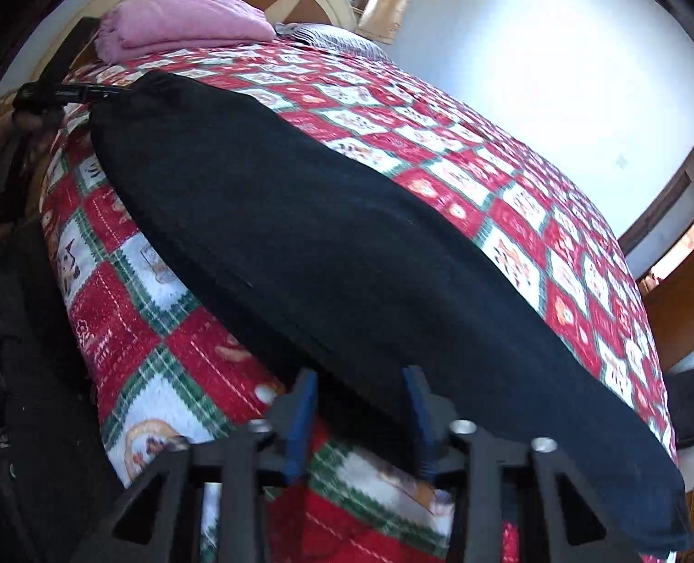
Query: For this photo, is the spot at pixel 539,156 or the spot at pixel 118,265 closer to the camera?
Result: the spot at pixel 118,265
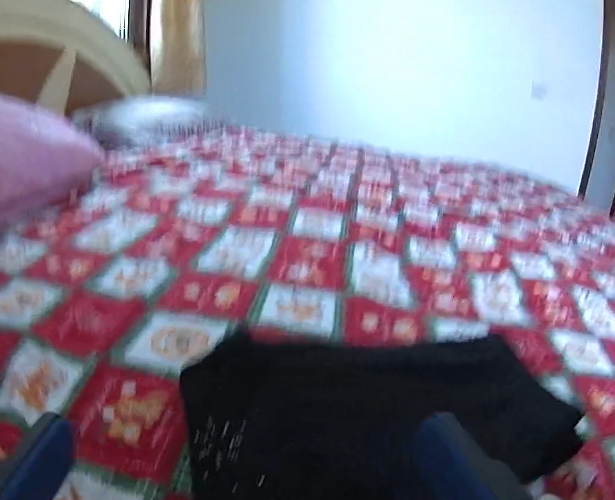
Query: For this photo, is the spot at pixel 33,176 or the spot at pixel 213,151 closer to the camera?
Result: the spot at pixel 33,176
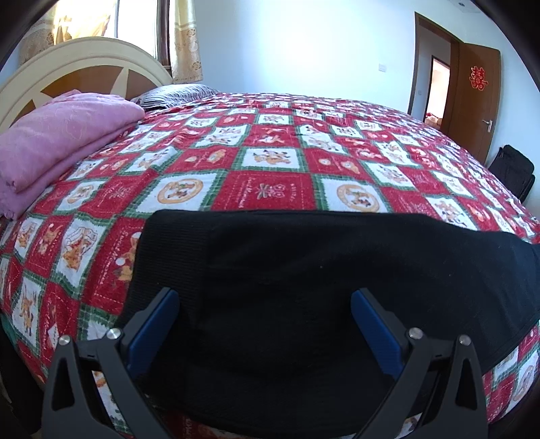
Query: For this photo, is the spot at pixel 394,137 or the spot at pixel 433,263 closer to the camera?
Result: the spot at pixel 433,263
